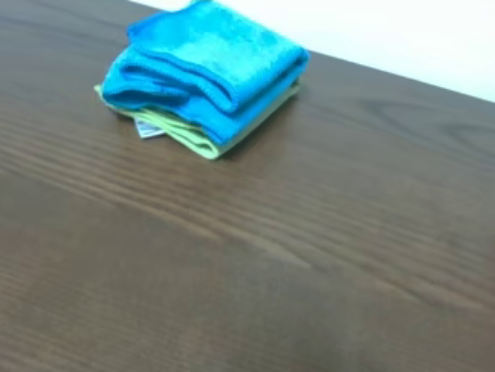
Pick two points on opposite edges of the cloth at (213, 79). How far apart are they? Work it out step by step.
True span ≈ 11.4 cm
Edges: (129, 37), (267, 106)
Span in the image = √((267 − 129)² + (106 − 37)²) = 154 px
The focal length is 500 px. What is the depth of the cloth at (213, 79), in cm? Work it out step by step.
Distance from the camera = focal length × true span ÷ span in the image = 500 × 11.4 ÷ 154 = 37.0 cm
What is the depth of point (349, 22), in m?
0.564
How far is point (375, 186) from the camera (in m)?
0.404
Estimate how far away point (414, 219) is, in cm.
38.1
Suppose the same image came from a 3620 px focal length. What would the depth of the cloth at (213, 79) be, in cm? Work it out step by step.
Distance from the camera = focal length × true span ÷ span in the image = 3620 × 11.4 ÷ 154 = 268.0 cm
